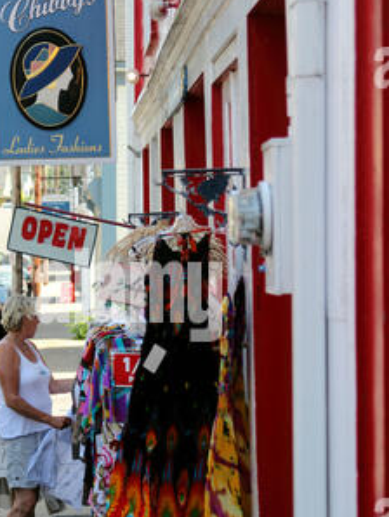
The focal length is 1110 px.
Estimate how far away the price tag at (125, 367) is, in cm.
482.4
